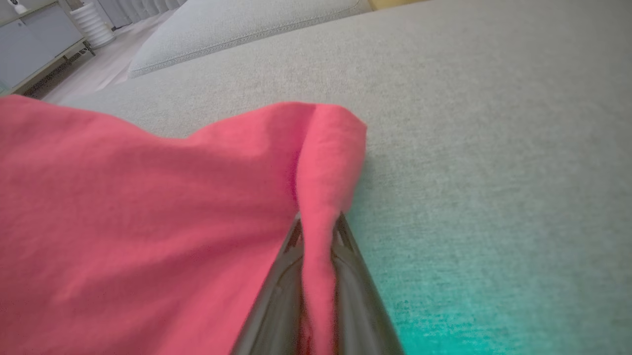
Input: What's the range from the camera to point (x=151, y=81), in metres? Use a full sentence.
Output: Relative to the camera, point (x=151, y=81) sits at a depth of 0.268 m.
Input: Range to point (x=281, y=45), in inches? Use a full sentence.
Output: From the viewpoint of this photo, point (x=281, y=45) is 9.8 in away.
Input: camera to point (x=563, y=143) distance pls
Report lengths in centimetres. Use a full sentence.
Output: The z-distance from the camera to point (x=563, y=143) is 10.9 cm.
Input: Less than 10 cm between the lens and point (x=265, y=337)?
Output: Yes.
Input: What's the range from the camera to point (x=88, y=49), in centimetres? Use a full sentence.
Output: Seen from the camera, point (x=88, y=49) lies at a depth of 230.7 cm.
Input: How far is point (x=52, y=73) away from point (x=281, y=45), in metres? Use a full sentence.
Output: In the real scene, point (x=52, y=73) and point (x=281, y=45) are separated by 3.302 m, point to point.
